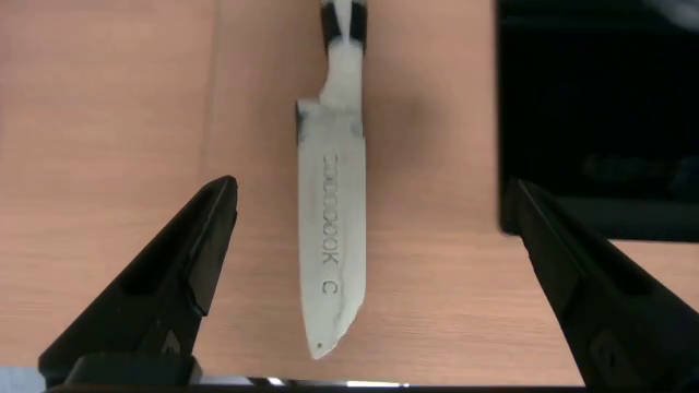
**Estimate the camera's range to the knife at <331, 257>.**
Roughly 8.6 inches.

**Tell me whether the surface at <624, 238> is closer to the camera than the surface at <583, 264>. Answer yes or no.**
No.

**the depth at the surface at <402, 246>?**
I'd say 9.1 inches.

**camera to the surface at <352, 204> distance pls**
It's 8.8 inches away.

